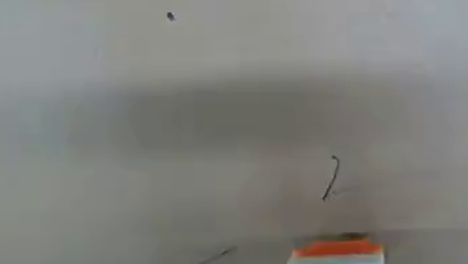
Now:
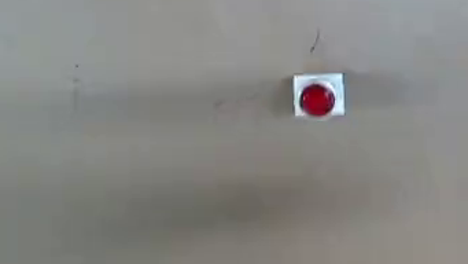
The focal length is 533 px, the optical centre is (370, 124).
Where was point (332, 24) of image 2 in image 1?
[364, 146]
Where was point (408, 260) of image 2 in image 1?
out of view
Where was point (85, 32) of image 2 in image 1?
out of view
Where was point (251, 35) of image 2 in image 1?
[213, 167]
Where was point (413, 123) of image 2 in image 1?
out of view
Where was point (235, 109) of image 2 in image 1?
out of view
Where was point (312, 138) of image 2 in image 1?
out of view
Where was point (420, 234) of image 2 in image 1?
out of view
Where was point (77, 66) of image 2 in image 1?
out of view
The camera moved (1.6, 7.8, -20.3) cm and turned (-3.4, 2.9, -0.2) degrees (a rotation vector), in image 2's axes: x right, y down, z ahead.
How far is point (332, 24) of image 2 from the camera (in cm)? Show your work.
Match in image 1: (364, 146)
Lens distortion: small
Without the rotation = (364, 146) rotated by (3.4, -2.9, 0.2) degrees = (337, 114)
Shift in y = 114 - 24 = 90 px
Pixels from centre = 114 - 124 = -10 px
Depth = (focal length * move down - pixels from centre * move ahead) / shift = (533 * 7.8 - (-10) * (-20.3)) / 90 = (4157.4 - 203) / 90 = 3954.4 / 90 = 43.9 cm
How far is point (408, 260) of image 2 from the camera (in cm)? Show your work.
Match in image 1: out of view, so can't triangulate
Estimated depth: about 47.4 cm
